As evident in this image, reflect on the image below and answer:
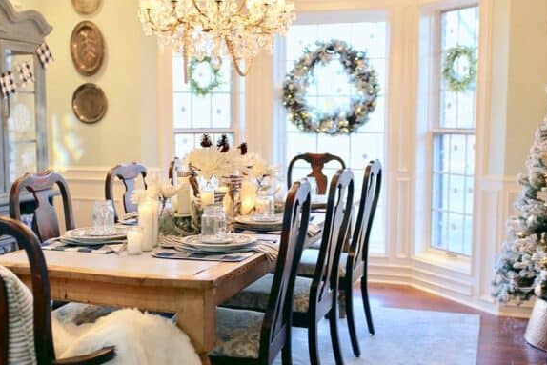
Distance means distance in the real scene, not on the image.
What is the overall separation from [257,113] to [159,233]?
283 cm

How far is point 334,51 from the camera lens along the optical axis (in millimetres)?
5696

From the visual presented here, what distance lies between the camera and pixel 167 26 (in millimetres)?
3850

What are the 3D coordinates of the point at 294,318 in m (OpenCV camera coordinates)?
(0.10, 0.66, 3.23)

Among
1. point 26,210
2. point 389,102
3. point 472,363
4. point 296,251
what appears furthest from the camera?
point 389,102

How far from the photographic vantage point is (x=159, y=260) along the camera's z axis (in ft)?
8.62

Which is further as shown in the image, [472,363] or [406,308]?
[406,308]

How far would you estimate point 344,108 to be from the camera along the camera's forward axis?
225 inches

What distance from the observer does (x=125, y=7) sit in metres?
5.41

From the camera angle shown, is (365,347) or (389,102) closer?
(365,347)

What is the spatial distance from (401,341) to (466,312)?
2.88ft

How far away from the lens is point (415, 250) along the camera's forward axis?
5567mm

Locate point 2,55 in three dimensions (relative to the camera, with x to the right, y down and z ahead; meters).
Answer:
(-1.74, -0.82, 4.27)

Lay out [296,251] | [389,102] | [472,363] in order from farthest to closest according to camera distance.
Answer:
1. [389,102]
2. [472,363]
3. [296,251]

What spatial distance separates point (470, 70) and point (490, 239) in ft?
4.23

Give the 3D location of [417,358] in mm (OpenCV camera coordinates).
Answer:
(821, 1004, 3848)

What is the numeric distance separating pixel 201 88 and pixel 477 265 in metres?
2.68

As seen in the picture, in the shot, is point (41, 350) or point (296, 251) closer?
point (41, 350)

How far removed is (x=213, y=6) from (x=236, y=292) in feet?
5.81

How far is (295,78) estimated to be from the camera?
573 centimetres

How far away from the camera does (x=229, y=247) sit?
9.11 feet

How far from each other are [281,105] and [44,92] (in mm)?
2026

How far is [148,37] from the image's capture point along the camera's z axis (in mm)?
5501
